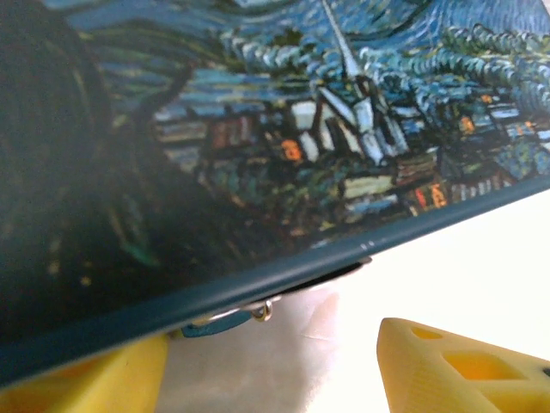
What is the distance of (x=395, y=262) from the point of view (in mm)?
139

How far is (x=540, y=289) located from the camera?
170 millimetres

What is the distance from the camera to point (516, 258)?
0.557 feet

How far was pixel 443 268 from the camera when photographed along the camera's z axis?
0.485 ft

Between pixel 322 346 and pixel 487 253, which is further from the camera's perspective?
pixel 487 253

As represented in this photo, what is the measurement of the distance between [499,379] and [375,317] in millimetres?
61

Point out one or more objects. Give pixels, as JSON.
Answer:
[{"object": "tin", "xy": [344, 129]}, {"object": "padlock", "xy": [215, 323]}]

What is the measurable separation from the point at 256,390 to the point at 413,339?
52 millimetres

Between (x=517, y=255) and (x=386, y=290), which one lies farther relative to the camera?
(x=517, y=255)

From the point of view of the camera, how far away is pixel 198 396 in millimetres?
96

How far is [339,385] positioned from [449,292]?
0.221ft

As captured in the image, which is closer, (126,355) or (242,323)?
(126,355)

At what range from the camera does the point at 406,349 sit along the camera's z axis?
0.077 m

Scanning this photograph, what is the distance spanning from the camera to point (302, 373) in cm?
11.0

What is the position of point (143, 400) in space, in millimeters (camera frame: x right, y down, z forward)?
(-30, 46, 80)

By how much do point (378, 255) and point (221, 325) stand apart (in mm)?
70

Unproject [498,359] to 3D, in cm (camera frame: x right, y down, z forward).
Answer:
(4.7, 3.1, 6.8)

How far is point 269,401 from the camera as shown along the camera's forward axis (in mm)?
103
